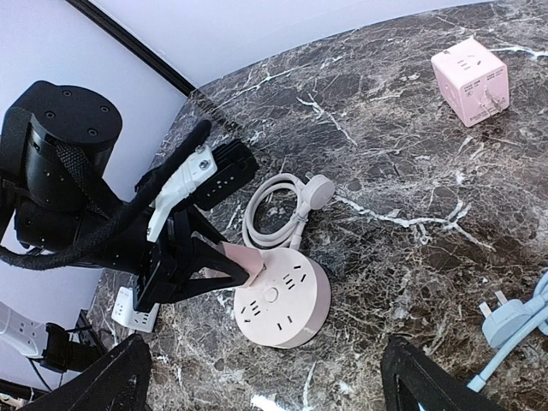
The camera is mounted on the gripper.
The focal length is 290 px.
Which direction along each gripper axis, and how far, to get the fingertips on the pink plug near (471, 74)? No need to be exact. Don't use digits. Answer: Nineteen centimetres right, eleven centimetres up, seventeen centimetres forward.
